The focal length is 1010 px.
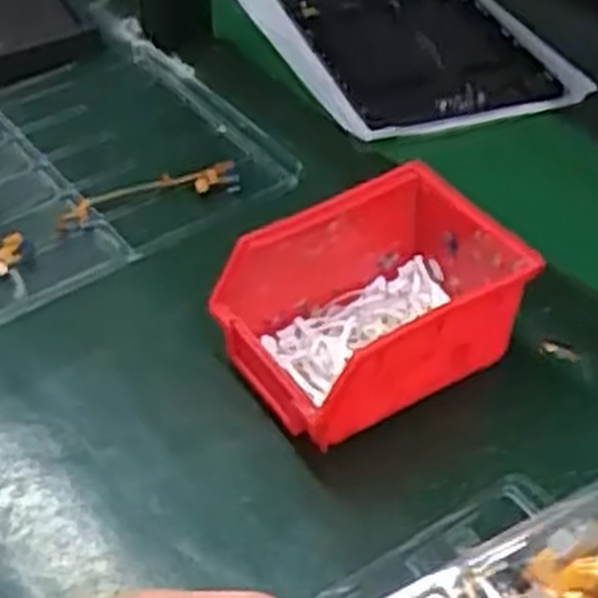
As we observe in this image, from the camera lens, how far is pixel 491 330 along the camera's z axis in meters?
0.538

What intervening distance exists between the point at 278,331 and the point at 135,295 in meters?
0.101

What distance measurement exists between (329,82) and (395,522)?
415 millimetres

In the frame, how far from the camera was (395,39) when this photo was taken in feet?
2.730

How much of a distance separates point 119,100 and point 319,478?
400 millimetres

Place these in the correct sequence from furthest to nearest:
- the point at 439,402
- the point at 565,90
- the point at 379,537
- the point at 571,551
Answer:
the point at 565,90 → the point at 439,402 → the point at 379,537 → the point at 571,551

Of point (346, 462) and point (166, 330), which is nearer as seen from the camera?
point (346, 462)

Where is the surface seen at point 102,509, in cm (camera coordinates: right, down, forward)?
(-9.9, 10.5, 49.5)

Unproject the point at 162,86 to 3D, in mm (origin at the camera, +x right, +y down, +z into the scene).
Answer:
(-107, -166, 796)

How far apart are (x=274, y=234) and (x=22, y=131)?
1.009ft

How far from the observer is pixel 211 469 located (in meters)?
0.515

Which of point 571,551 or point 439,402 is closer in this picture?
point 571,551

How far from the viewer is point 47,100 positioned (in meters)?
0.776

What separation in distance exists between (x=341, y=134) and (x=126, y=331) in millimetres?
243

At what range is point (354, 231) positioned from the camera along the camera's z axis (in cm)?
55.9

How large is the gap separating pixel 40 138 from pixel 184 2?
15.89 inches

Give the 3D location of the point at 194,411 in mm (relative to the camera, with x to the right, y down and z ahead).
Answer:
(-57, 61, 539)

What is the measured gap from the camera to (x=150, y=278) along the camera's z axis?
62.6 cm

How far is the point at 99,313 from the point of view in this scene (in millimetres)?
605

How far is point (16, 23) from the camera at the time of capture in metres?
0.886

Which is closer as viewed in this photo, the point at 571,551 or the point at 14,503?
the point at 571,551

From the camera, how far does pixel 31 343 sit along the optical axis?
59.0 centimetres

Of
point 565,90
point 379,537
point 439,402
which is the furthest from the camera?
point 565,90
